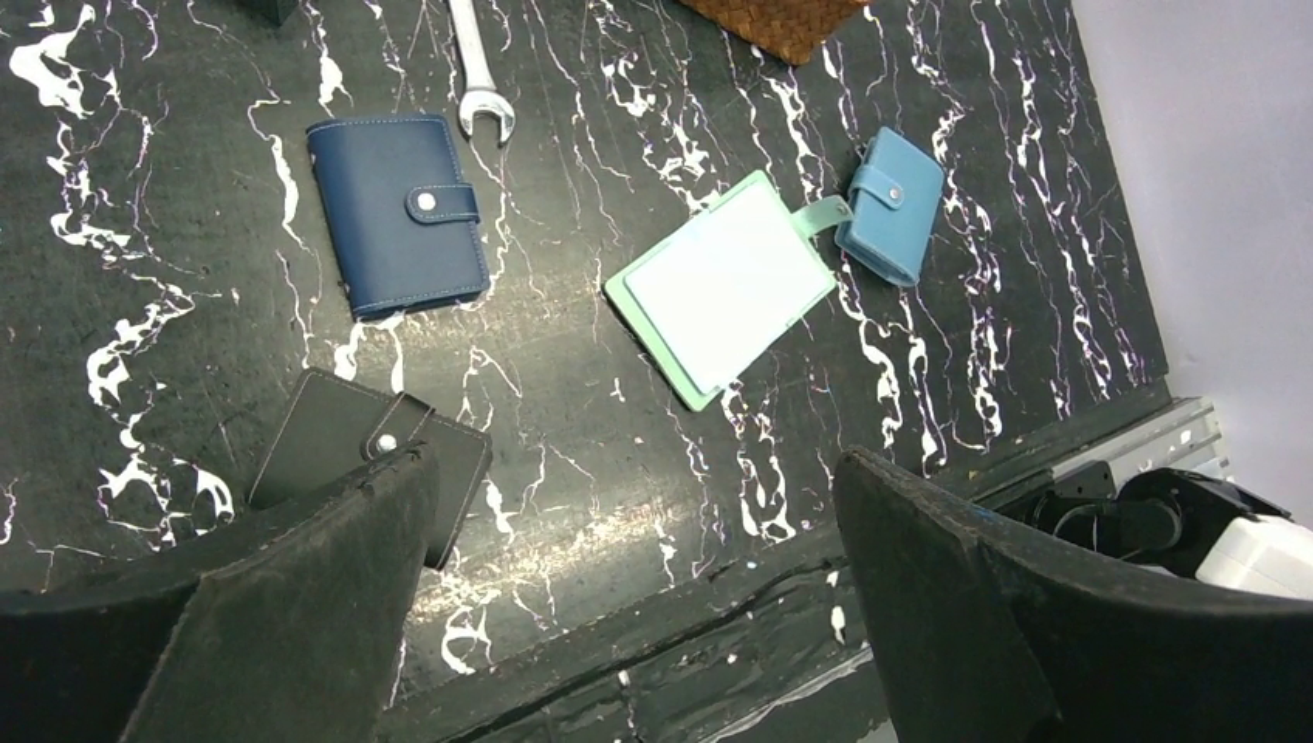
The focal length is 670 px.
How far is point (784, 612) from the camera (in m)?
0.466
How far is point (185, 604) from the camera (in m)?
0.068
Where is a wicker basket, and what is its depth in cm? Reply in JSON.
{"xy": [781, 37], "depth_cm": 48.8}
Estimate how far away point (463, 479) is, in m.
0.364
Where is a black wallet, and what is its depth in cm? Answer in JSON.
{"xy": [349, 424], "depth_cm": 34.4}
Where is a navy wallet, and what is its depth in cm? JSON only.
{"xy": [394, 192], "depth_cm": 36.3}
